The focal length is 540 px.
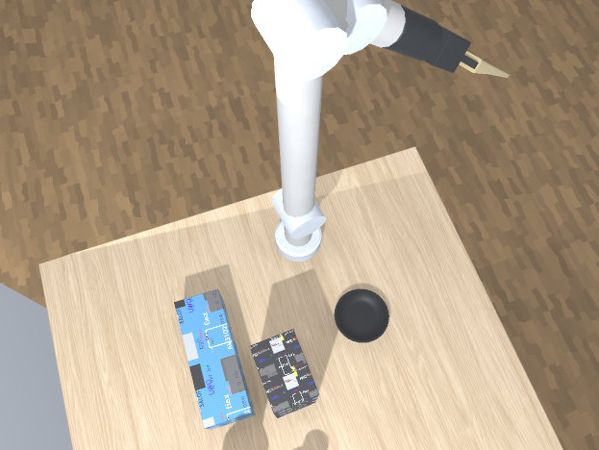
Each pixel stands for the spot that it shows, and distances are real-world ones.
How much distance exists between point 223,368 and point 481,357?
0.417 m

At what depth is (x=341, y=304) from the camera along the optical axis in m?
0.905

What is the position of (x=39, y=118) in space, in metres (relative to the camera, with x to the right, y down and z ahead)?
(-1.010, -0.413, 2.117)

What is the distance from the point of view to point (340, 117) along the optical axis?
6.970 ft

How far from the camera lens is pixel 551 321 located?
1824mm

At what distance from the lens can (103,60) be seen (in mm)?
2224

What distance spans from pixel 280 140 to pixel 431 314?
44.7 centimetres

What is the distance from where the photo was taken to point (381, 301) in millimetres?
903

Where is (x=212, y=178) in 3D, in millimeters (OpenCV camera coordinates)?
(-321, -173, 2022)

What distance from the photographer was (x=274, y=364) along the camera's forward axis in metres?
0.729

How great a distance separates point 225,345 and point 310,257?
8.53 inches

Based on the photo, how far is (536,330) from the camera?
71.36 inches

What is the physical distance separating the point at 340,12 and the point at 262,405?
608 mm

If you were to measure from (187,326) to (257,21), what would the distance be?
503 mm

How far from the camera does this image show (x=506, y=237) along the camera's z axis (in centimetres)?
193.9

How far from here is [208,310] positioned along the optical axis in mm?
838

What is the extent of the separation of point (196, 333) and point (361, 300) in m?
0.278

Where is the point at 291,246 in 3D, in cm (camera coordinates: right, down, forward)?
(-1.3, 3.7, 91.8)
